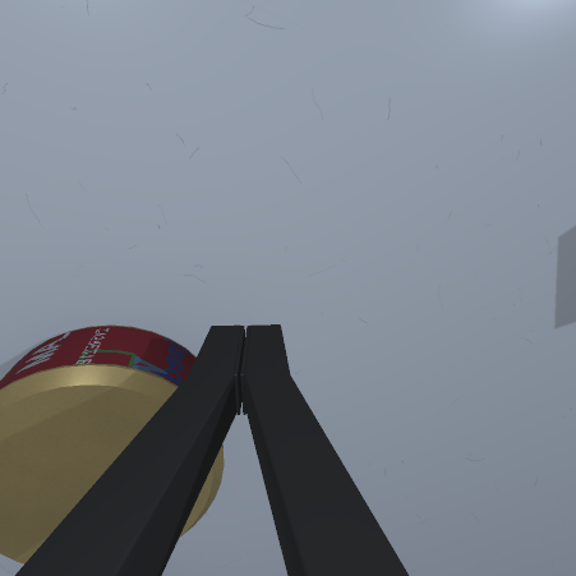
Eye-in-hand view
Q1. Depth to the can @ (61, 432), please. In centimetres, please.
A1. approx. 10.8 centimetres

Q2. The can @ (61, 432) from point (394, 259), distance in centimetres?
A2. approx. 13.3 centimetres

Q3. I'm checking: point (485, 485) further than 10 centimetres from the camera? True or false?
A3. true

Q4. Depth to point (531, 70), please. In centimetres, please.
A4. approx. 13.6 centimetres

